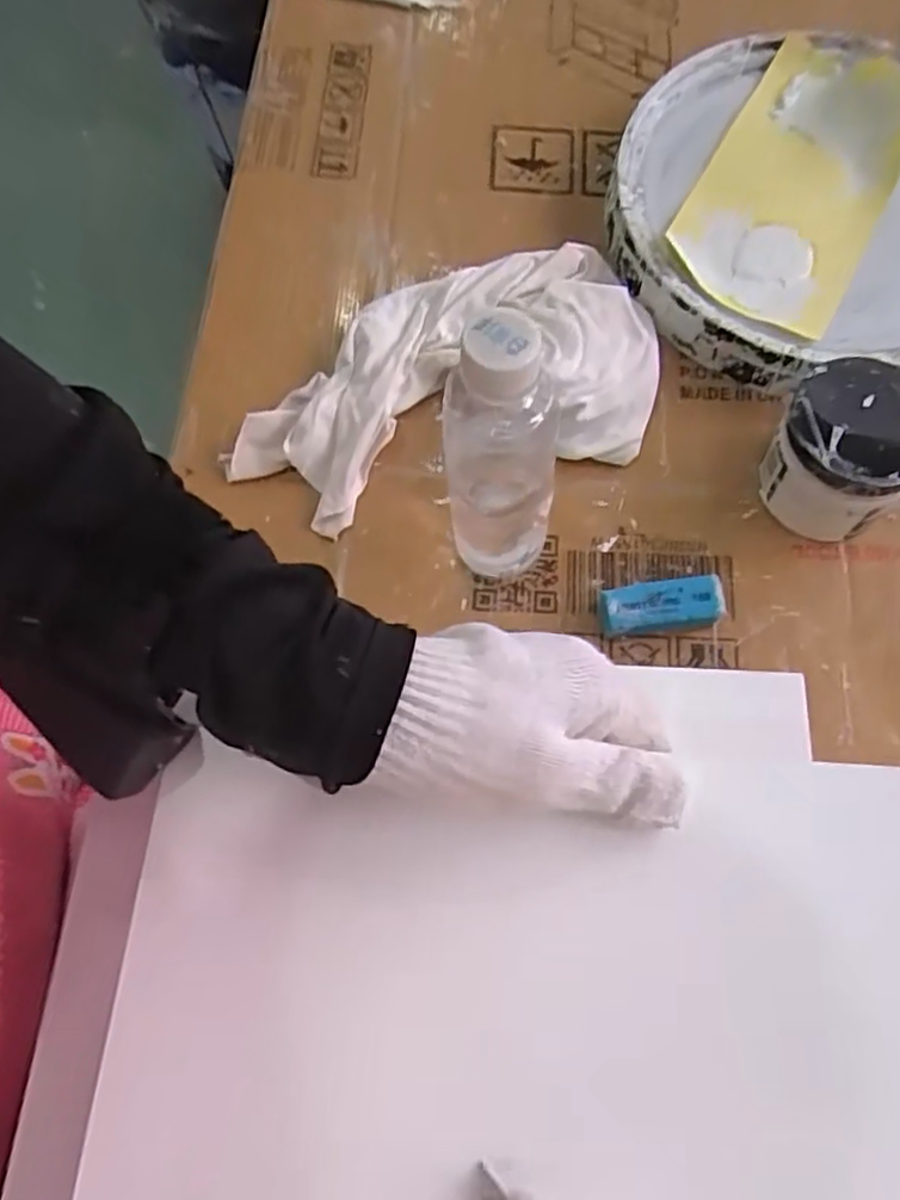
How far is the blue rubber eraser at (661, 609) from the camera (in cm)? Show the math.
Edge pixels: (598, 614), (724, 599)
True size ~ 7.4 cm
Size in pixels = sqrt((724 - 598)**2 + (614 - 599)**2) = 127 px
Focal length ~ 780 px
Distance = focal length * true size / size in pixels = 780 * 7.4 / 127 = 45.4 cm
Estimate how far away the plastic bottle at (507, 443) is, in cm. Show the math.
Edge pixels: (498, 308), (498, 581)
True size ~ 13.3 cm
Size in pixels = 581 - 308 = 273 px
Distance = focal length * true size / size in pixels = 780 * 13.3 / 273 = 38.0 cm
